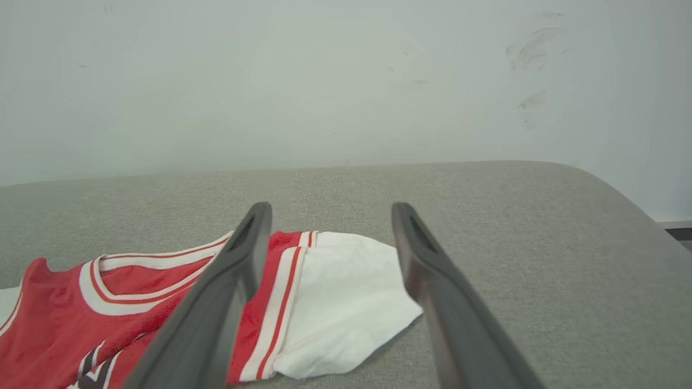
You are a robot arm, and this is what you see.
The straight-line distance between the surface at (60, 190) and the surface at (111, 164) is 25.0 cm.
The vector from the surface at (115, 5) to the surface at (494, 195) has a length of 69.3 cm.
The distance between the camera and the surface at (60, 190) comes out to 45.5 cm.
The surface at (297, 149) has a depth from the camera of 64.2 cm.
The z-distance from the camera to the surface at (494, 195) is 36.4 cm.
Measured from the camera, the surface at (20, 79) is 57.4 cm away.
